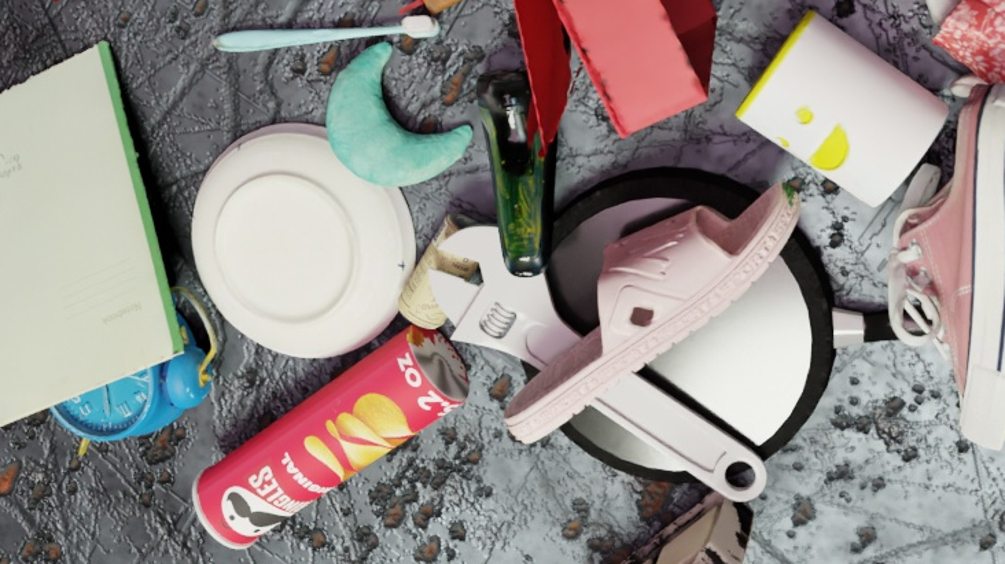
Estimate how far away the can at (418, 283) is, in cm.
90.9
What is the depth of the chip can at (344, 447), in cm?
93.8
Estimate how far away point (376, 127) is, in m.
0.89
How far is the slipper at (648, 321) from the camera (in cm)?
80.1
